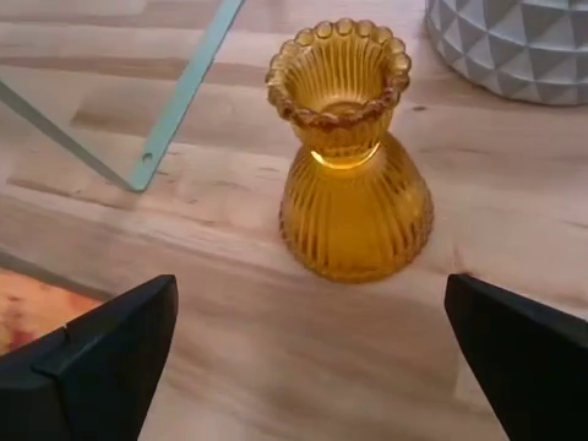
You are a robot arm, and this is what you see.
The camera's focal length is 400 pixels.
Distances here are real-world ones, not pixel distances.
d(the spot at pixel x=444, y=223, the spot at pixel x=531, y=159)	0.050 m
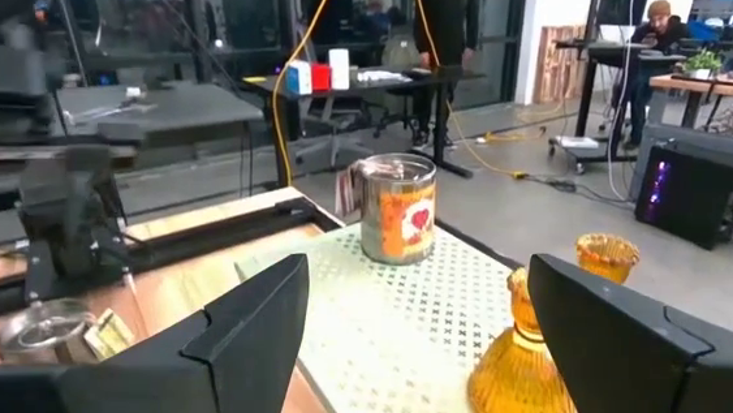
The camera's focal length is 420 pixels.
d(the spot at pixel x=333, y=299, the spot at pixel x=577, y=82)	5.555 m
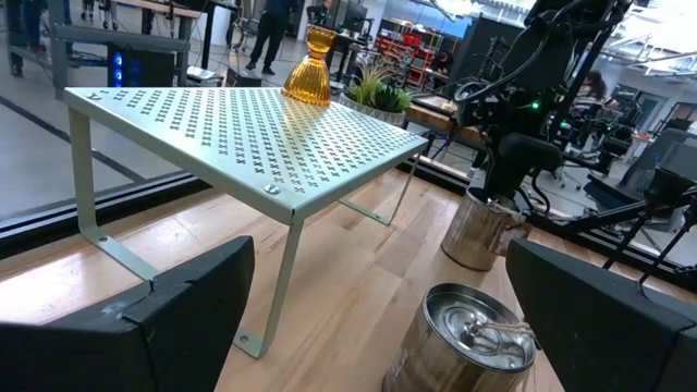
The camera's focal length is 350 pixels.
d(the spot at pixel x=21, y=126, the spot at pixel x=241, y=164)	2.870 m
